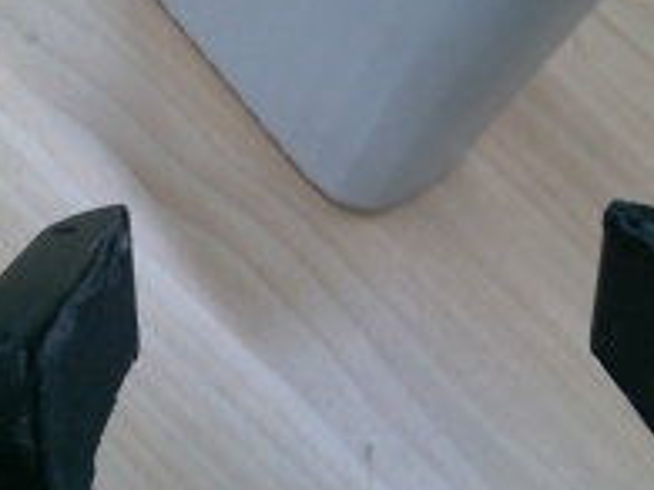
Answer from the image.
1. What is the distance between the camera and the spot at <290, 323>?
215 mm
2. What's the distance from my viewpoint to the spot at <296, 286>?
221 mm
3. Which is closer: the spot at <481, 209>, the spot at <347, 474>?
The spot at <347, 474>
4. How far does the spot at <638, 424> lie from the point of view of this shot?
238 mm
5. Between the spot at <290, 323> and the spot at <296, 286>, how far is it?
12 mm
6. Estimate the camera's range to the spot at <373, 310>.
226 mm
